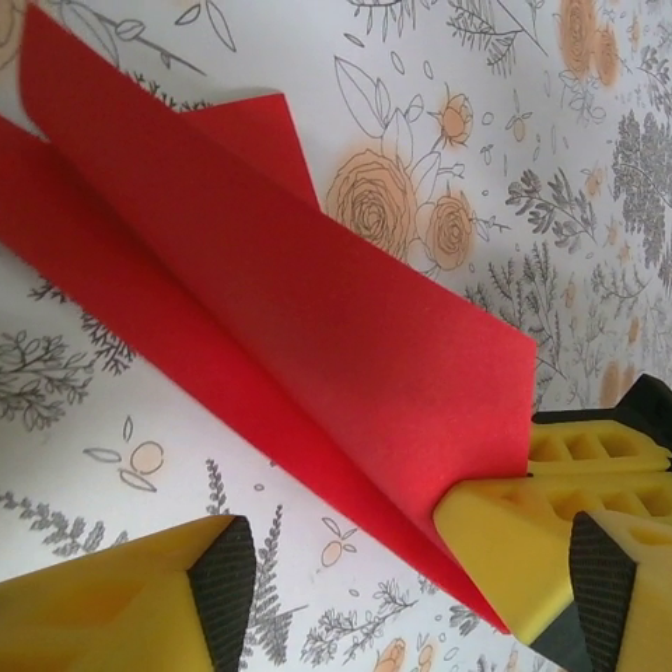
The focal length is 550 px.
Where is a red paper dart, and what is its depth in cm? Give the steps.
Pixel: (195, 244)
Edge pixels: (21, 73), (516, 475)
Size in pixels = √((516 - 21)² + (475 - 73)²) = 638 px
Actual size ≈ 13.0 cm
Distance from the camera = focal length × actual size / size in pixels = 550 × 13.0 / 638 = 11.2 cm
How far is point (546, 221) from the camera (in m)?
0.259
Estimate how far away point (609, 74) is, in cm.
29.7
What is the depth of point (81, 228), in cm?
10.1
